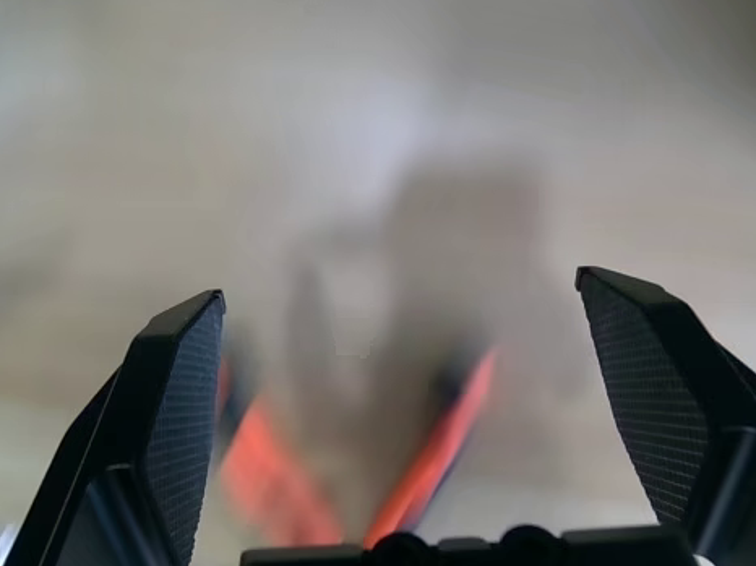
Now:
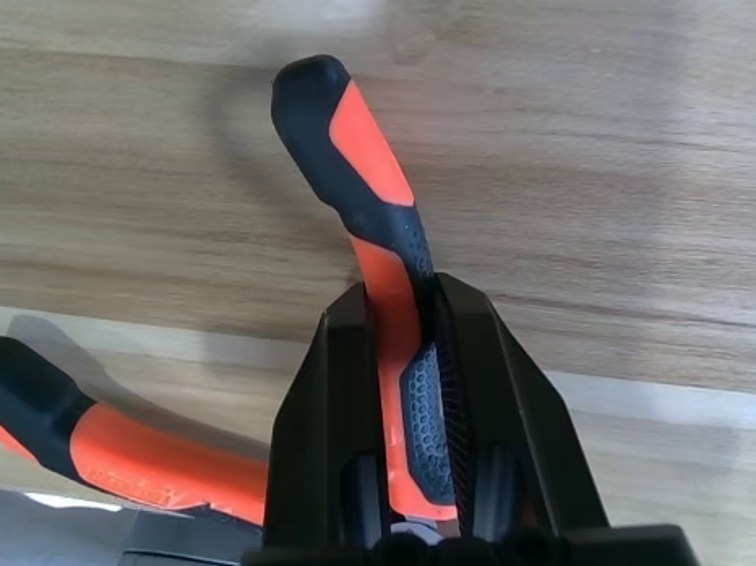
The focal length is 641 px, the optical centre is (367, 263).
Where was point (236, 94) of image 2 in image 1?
[320, 350]
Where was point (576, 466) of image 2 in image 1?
on the gripper
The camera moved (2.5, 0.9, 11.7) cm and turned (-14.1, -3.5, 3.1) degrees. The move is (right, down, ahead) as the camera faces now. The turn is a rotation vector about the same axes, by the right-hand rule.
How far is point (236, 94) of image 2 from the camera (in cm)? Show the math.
Same point in image 1: (320, 350)
Lens distortion: small
Without the rotation = (320, 350) rotated by (14.1, 3.5, -3.1) degrees = (360, 193)
Disparity in x = 360 - 236 = 124 px
Pixels from centre = 360 - 367 = -7 px
Depth = (focal length * move right - pixels from centre * move ahead) / disparity = (641 * 2.5 - (-7) * 11.7) / 124 = (1602.5 - (-81.9)) / 124 = 1684.4 / 124 = 13.6 cm
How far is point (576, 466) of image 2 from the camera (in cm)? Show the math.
Same point in image 1: it moves with the camera, so can't triangulate
Estimated depth ~ 8.2 cm
